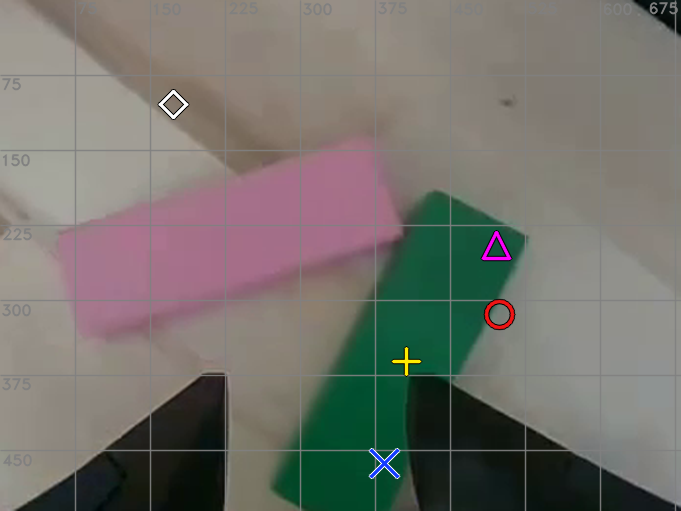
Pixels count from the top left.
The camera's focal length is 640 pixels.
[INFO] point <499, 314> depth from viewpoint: 16 centimetres
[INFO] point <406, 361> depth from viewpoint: 14 centimetres
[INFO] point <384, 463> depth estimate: 14 centimetres
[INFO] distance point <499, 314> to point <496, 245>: 2 centimetres
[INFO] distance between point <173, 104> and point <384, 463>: 10 centimetres
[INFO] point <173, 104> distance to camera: 16 centimetres
